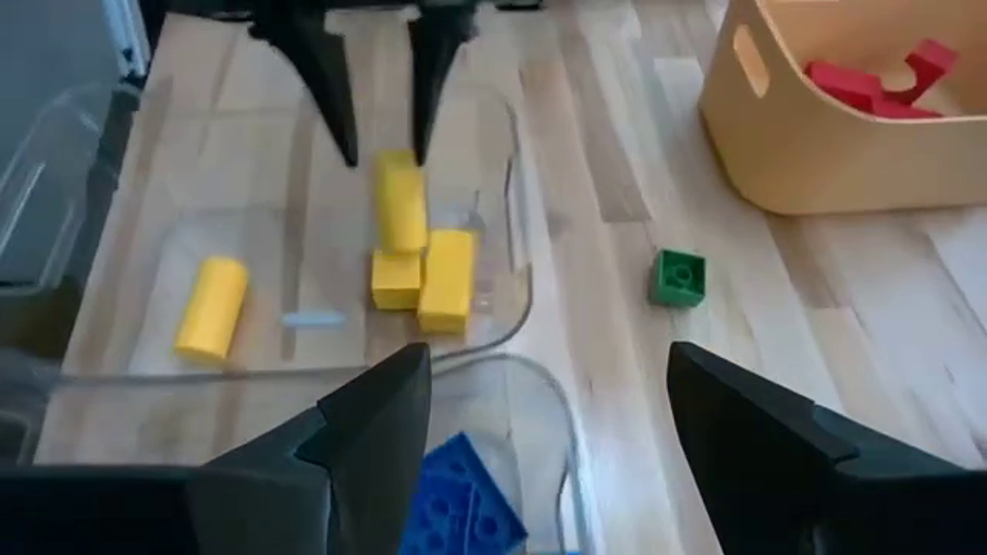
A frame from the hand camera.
Ranking the objects by how close they appear to the image's bottom edge, closest first, does the green block located at column 676, row 287 rank above the blue block located at column 495, row 529?
=> No.
If you rotated the image a full 360 degrees, which side of the blue block located at column 495, row 529 would the green block located at column 676, row 287 be on, right or left?
=> Right.
If the gripper ignored the item closer to the image's bottom edge, which of the green block located at column 676, row 287 or the blue block located at column 495, row 529 would it pick?
=> The green block.
If the picture were reflected across its vertical centre line, is the blue block located at column 495, row 529 then to the left or right of the green block located at column 676, row 287?
=> Right.
To approach the yellow block located at column 204, row 339 from its side facing toward the gripper, should you come in from the right or left, in the camera's view?
=> Right.
